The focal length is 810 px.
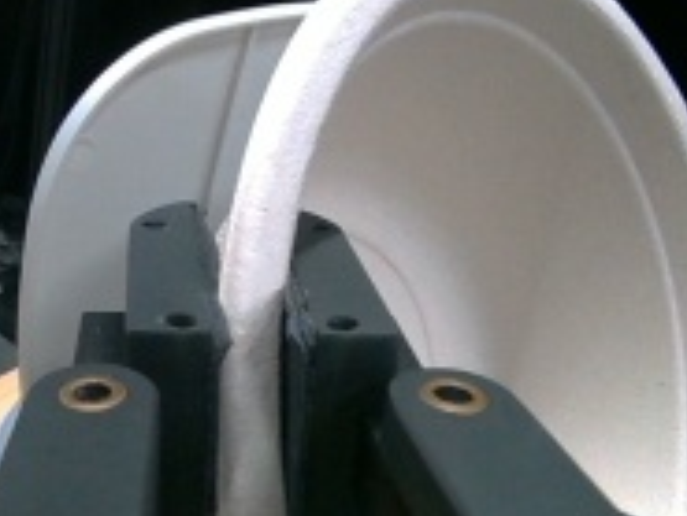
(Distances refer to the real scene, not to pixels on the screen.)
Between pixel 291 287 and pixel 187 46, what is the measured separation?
99mm

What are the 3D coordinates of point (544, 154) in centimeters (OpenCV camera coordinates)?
(4.5, -2.4, 20.1)

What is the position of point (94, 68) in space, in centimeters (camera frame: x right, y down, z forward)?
(-46.7, -35.8, 146.8)

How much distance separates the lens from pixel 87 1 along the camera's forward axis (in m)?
1.384

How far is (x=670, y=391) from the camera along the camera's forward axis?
20.9cm

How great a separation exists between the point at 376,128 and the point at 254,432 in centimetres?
10.2

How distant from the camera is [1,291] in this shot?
1739mm

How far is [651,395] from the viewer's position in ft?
0.689

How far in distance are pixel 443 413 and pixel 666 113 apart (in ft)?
0.472

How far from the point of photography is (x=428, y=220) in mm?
201

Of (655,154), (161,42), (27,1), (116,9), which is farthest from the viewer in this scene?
(27,1)

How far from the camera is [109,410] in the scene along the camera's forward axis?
0.071 metres

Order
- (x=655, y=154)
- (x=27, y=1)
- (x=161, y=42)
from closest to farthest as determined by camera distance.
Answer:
(x=161, y=42), (x=655, y=154), (x=27, y=1)

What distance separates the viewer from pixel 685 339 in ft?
0.688

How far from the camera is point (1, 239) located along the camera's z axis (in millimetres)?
1918

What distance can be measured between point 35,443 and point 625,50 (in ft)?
0.532

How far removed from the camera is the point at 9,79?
1.699 m

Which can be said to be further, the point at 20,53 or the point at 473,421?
the point at 20,53

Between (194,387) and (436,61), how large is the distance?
0.113 m

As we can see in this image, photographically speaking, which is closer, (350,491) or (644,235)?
(350,491)

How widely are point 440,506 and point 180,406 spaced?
0.097 feet

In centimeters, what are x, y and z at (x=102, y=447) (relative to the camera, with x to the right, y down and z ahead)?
(-2.0, 1.6, 6.5)

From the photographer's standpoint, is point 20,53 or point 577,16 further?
point 20,53
